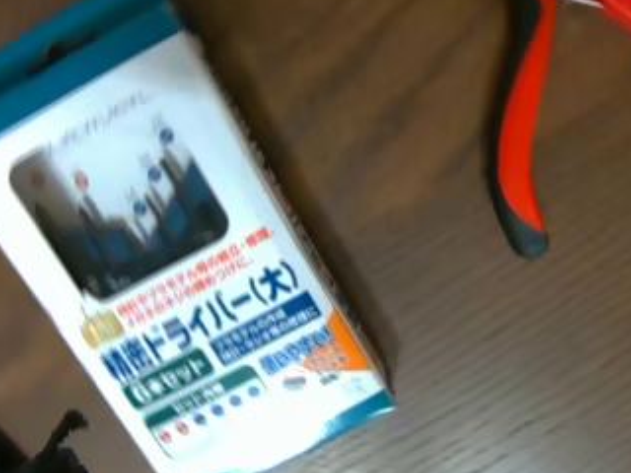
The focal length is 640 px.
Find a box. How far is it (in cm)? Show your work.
Location: (103, 160)
Endpoints: (30, 34), (280, 463)
Span in the image = √((280 − 30)² + (463 − 34)²) = 497 px
Actual span ≈ 14.7 cm
Depth = focal length × actual span / span in the image = 640 × 14.7 / 497 = 18.9 cm
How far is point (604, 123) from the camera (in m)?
0.196
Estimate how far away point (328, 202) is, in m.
0.199
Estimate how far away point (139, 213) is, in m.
0.187
